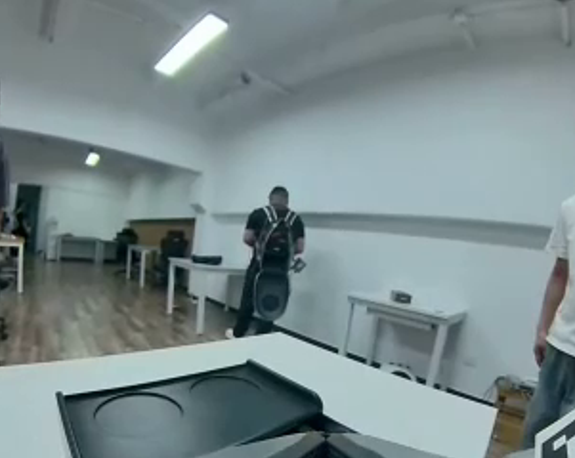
- distance from camera to the spot at (258,142)?
- 3.88 m
- Give me the depth of the spot at (125,403).
- 0.23 m
- How far is the spot at (258,142) away from the spot at (125,403)?
- 3.89 m
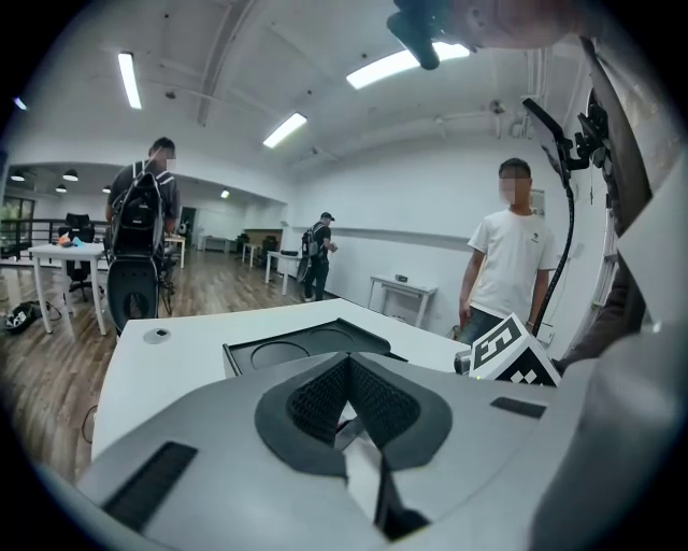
- distance from camera to the spot at (254,159)?
- 3.08 m
- Give me the depth of the spot at (230,209).
- 4.75 m
- How far is the spot at (326,325) away from the spot at (296,213)?
- 4.28 m
